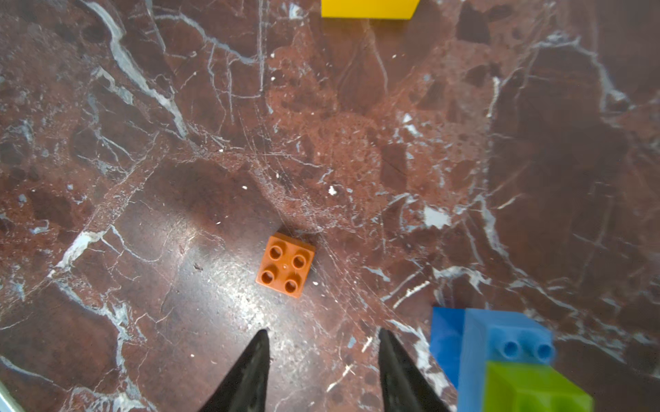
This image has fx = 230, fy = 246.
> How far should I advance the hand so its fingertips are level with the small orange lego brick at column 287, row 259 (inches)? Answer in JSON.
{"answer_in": 2.4}
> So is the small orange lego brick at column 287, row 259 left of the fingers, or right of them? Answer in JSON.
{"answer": "left"}
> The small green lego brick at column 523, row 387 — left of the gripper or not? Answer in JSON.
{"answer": false}
